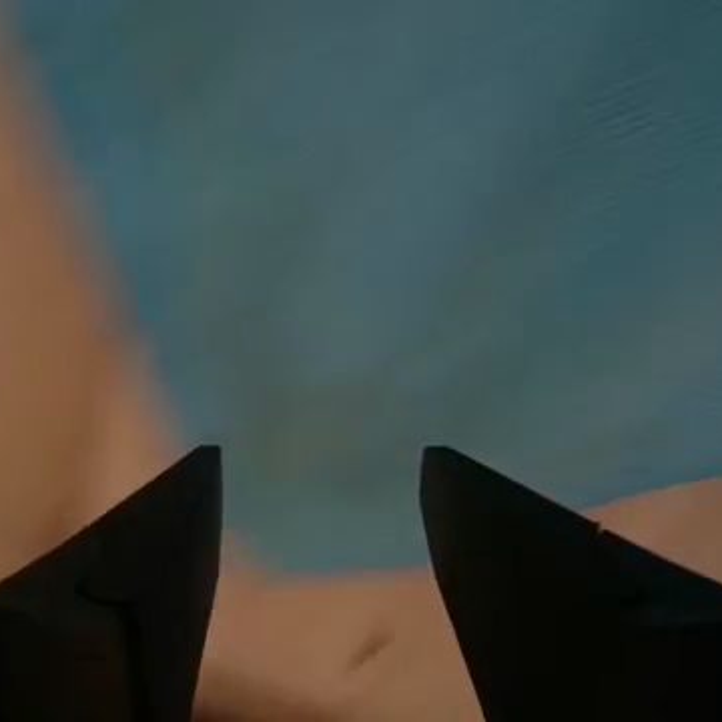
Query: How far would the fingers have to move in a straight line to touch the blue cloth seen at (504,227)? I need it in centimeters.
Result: ~6.0 centimeters
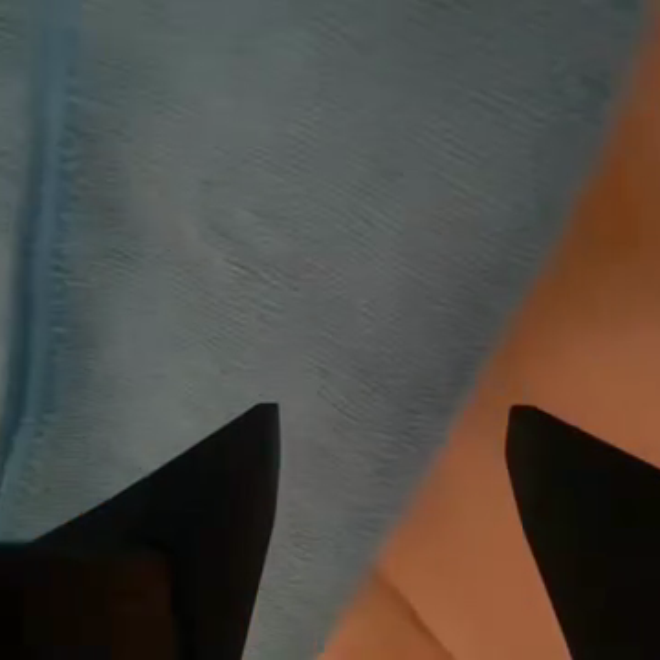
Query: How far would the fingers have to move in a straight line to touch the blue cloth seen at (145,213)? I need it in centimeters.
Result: ~7.1 centimeters
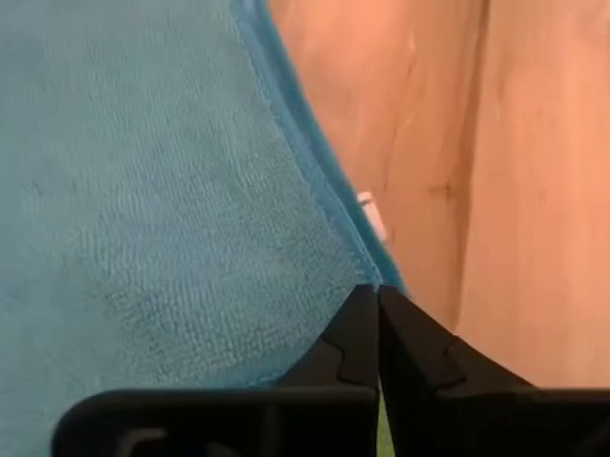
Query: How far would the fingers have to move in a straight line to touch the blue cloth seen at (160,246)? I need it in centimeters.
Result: ~7.3 centimeters
